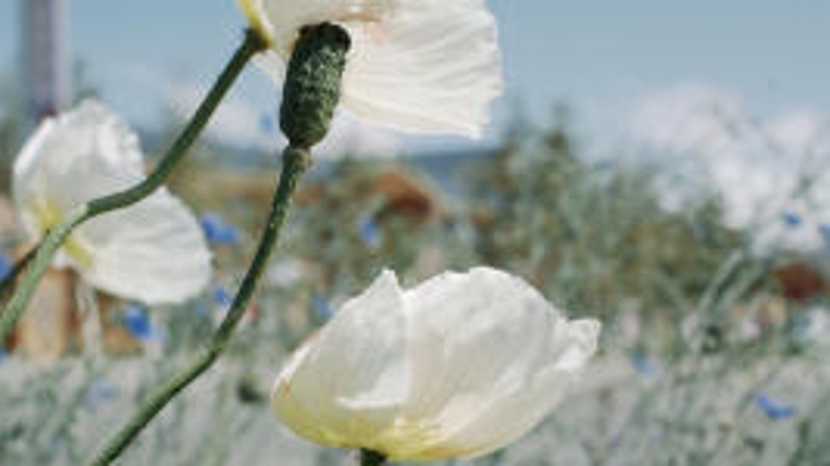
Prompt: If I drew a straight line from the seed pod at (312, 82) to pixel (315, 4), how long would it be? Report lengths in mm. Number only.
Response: 14

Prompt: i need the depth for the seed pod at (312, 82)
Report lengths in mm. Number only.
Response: 294

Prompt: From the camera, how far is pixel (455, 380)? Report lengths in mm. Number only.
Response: 306

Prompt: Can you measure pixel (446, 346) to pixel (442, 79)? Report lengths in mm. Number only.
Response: 44

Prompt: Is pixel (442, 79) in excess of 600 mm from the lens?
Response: nope

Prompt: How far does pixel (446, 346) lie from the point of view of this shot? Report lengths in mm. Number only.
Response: 304

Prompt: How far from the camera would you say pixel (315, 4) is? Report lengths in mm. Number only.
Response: 300

